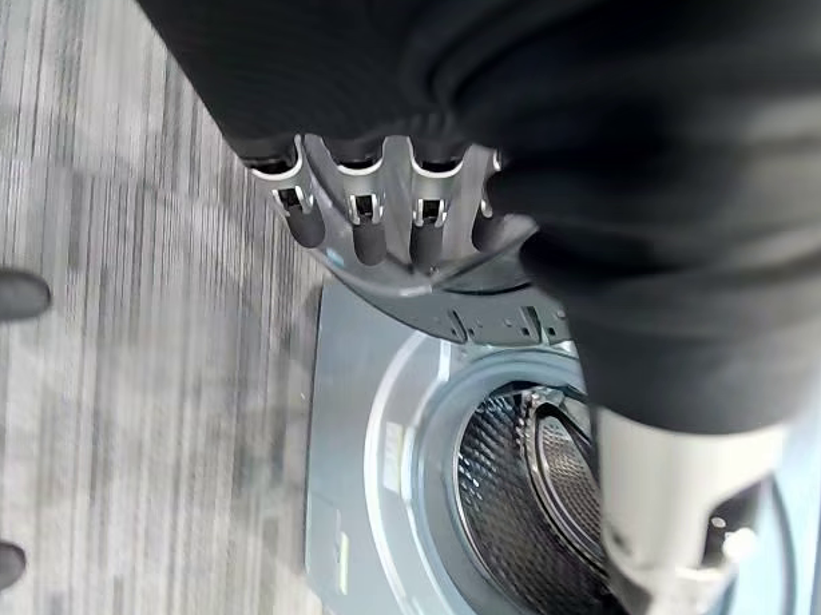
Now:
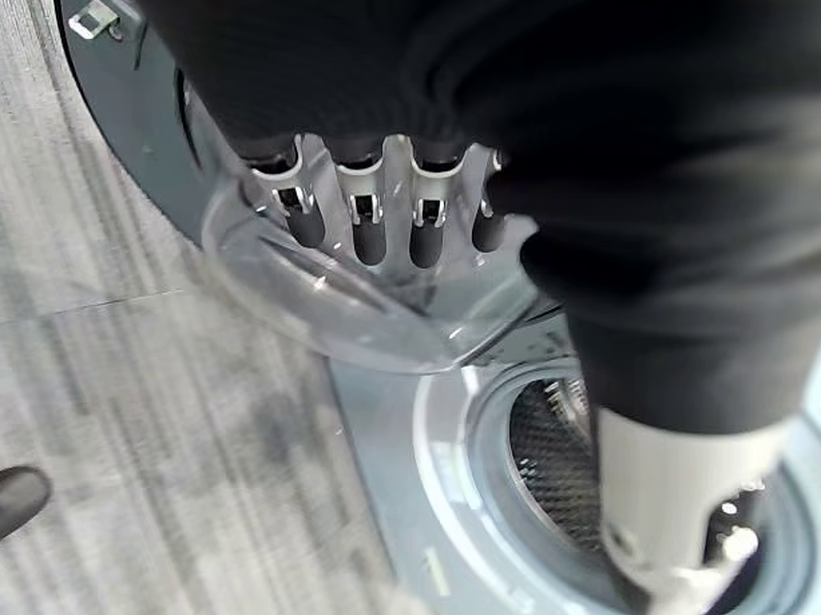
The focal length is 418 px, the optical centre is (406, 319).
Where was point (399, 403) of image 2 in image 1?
[366, 375]
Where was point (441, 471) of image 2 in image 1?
[385, 453]
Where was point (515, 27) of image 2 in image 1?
on the gripper
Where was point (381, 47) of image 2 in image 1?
on the gripper
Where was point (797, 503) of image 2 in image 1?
hidden
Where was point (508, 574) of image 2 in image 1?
[413, 580]
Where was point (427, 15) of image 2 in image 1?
on the gripper
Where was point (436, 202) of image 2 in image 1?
on the gripper
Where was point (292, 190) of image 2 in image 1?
on the gripper
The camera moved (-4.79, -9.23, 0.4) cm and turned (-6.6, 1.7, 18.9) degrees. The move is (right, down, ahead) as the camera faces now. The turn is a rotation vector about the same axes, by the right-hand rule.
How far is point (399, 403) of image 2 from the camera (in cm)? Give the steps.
In image 1: (366, 375)
Lens distortion: small
Without the rotation = (366, 375) rotated by (6.6, -1.7, -18.9) degrees = (366, 339)
Shift in y = 339 - 403 = -64 px
Pixels from centre = 339 - 319 = 20 px
Depth = (focal length · move down - pixels from centre · move ahead) / shift = (418 · (-9.23) - 20 · 0.4) / (-64) = (-3858.14 - 8) / (-64) = -3866.14 / (-64) = 60.4 cm
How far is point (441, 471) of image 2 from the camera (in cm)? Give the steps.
In image 1: (385, 453)
Lens distortion: small
Without the rotation = (385, 453) rotated by (6.6, -1.7, -18.9) degrees = (409, 404)
Shift in y = 404 - 471 = -67 px
Pixels from centre = 404 - 319 = 85 px
Depth = (focal length · move down - pixels from centre · move ahead) / shift = (418 · (-9.23) - 85 · 0.4) / (-67) = (-3858.14 - 34) / (-67) = -3892.14 / (-67) = 58.1 cm
